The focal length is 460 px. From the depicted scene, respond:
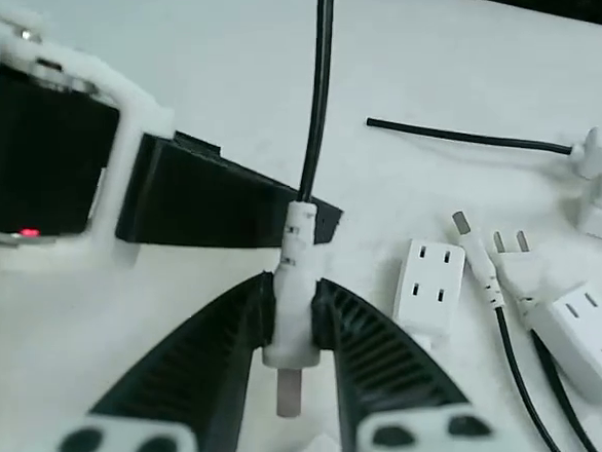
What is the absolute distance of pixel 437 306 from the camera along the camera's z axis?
21.6cm

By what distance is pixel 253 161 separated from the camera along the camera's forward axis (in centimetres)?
31.0

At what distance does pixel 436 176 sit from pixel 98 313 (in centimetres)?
21.0

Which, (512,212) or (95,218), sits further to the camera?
(512,212)

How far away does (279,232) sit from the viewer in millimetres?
146

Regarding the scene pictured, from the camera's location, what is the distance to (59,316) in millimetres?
253

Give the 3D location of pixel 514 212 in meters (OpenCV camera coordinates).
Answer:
(0.123, -0.008, 0.264)

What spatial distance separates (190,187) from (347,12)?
1.142 feet

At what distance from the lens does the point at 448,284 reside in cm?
22.3

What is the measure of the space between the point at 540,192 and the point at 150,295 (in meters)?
0.23

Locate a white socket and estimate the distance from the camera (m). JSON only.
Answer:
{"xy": [429, 281], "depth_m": 0.224}

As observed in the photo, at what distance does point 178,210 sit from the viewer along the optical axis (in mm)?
122

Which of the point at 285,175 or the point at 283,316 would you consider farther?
the point at 285,175

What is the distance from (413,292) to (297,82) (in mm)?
204

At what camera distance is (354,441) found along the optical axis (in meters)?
0.08

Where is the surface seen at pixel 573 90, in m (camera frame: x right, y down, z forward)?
(0.193, -0.096, 0.322)

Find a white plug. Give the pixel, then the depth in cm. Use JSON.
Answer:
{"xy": [291, 281], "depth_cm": 12.3}

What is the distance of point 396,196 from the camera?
0.28m

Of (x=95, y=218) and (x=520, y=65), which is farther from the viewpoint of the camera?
(x=520, y=65)
